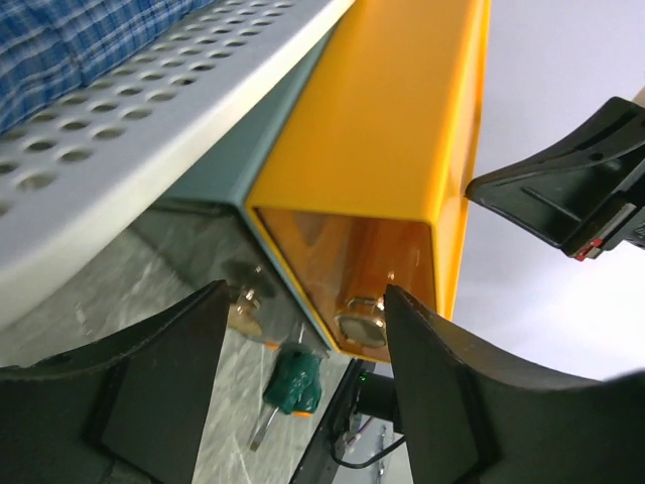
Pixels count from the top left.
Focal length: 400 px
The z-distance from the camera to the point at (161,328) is 9.6 centimetres.
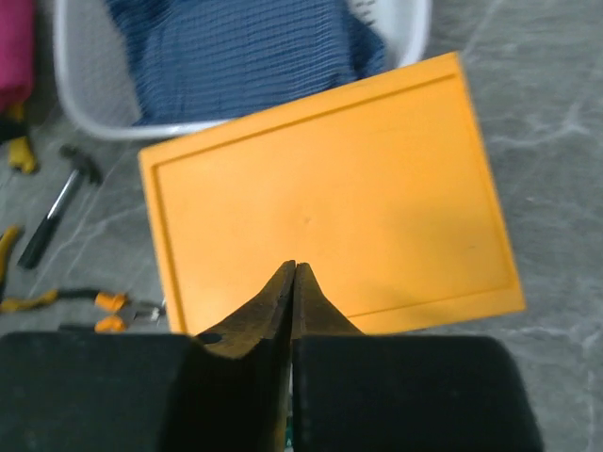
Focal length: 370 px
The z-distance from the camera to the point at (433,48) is 37.4 centimetres.
